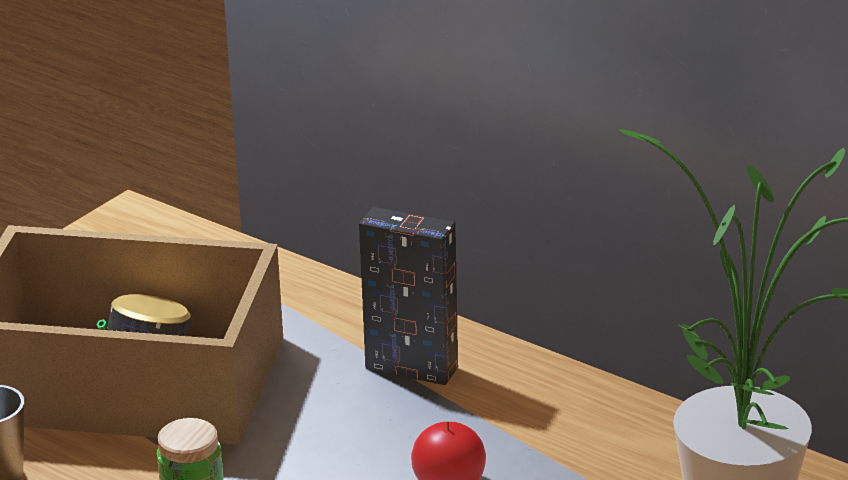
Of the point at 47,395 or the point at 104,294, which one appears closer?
the point at 47,395

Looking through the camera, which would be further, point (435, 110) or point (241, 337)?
point (435, 110)

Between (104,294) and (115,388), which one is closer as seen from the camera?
(115,388)

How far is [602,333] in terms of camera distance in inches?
109.12

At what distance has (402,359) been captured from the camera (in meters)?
2.485

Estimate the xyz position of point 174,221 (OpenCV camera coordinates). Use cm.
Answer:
(-29.6, -2.2, 279.0)

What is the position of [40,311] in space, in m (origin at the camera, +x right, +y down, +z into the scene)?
(-0.423, 0.079, 2.590)

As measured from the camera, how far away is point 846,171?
96.65 inches

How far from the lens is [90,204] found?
4575 millimetres

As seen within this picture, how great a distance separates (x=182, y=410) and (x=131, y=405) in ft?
0.176

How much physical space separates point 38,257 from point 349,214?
0.516 meters

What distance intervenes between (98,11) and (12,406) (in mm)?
3074

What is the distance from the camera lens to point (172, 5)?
5347mm

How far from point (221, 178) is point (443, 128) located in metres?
1.914

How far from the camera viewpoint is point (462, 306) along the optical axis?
2.898m

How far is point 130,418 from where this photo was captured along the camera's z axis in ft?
7.892

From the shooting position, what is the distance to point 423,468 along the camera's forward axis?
7.504ft

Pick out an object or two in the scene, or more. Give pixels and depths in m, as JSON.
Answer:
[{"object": "jar", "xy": [189, 451], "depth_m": 2.212}]
